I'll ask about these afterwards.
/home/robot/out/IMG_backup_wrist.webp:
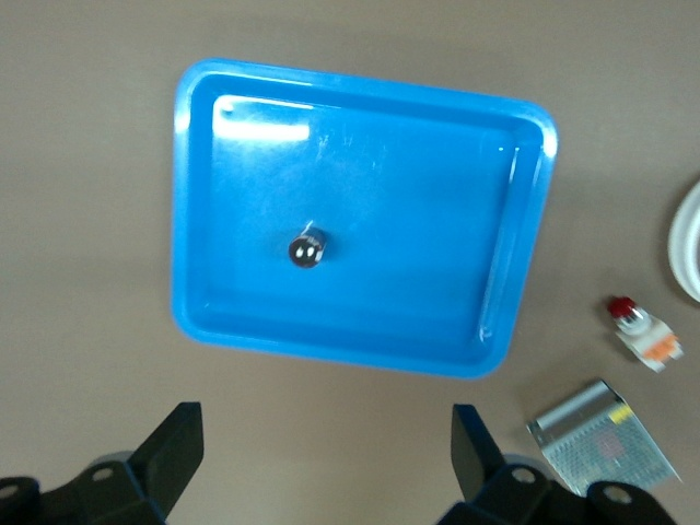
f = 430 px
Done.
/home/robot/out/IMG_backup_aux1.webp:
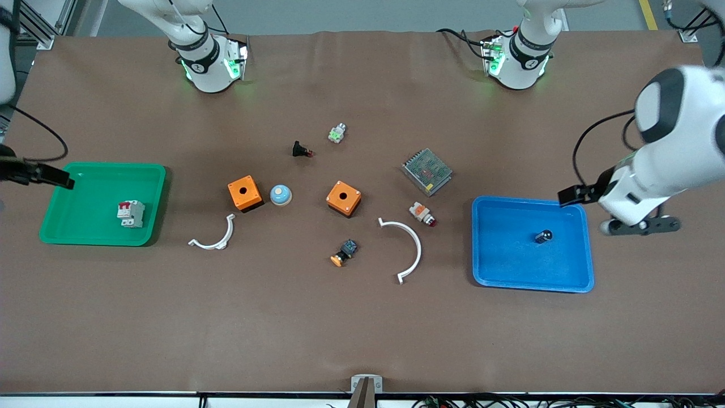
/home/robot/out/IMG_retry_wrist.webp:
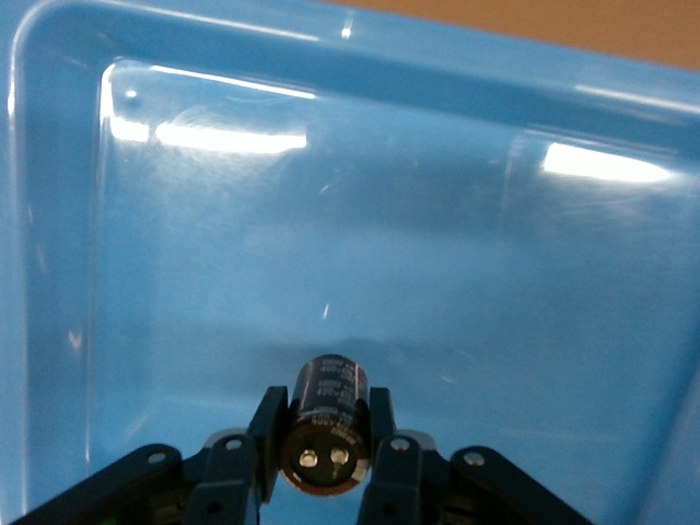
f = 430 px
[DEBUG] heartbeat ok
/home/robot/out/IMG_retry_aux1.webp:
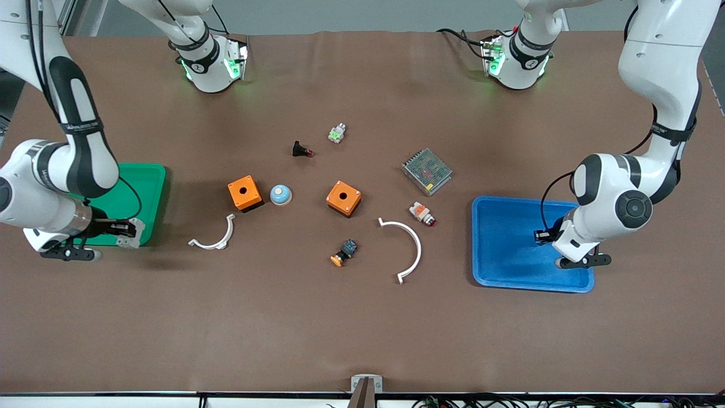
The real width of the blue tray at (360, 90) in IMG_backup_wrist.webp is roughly 33.4 centimeters.
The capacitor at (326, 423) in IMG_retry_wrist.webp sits 12.6 centimeters from the camera.
